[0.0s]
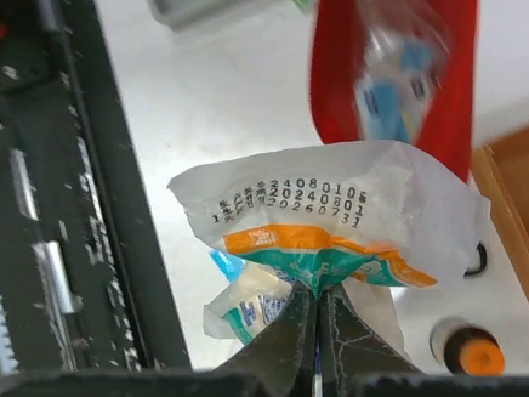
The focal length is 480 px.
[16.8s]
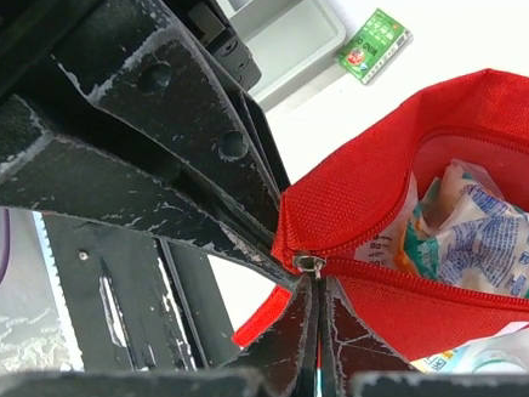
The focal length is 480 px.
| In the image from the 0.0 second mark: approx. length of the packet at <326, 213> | 8.4 cm |
